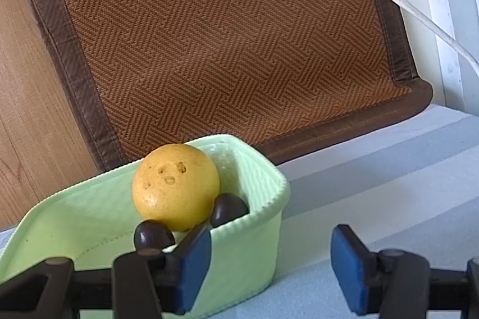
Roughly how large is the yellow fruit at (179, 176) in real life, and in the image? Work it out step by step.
Real size: about 5.6 cm
Endpoints: (160, 221), (192, 147)
Apparent size = sqrt((192 - 160)^2 + (221 - 147)^2) = 81 px
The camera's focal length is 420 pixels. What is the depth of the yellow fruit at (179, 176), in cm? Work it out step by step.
Distance from the camera = focal length * real size / apparent size = 420 * 5.6 / 81 = 29.0 cm
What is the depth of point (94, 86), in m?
0.413
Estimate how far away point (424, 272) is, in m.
0.087
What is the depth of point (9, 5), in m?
0.380
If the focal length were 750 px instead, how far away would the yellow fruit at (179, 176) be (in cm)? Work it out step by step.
Distance from the camera = focal length * real size / apparent size = 750 * 5.6 / 81 = 51.9 cm
